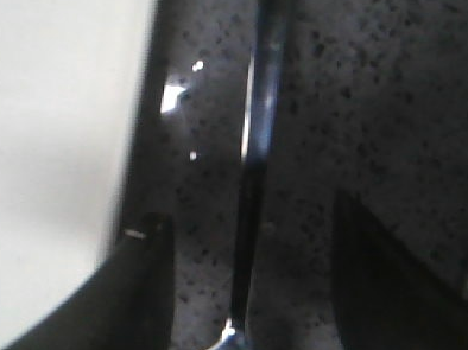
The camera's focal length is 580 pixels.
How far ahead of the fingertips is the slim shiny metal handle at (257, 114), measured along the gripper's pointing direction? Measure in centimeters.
2.8cm
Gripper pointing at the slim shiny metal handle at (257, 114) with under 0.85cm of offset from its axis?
no
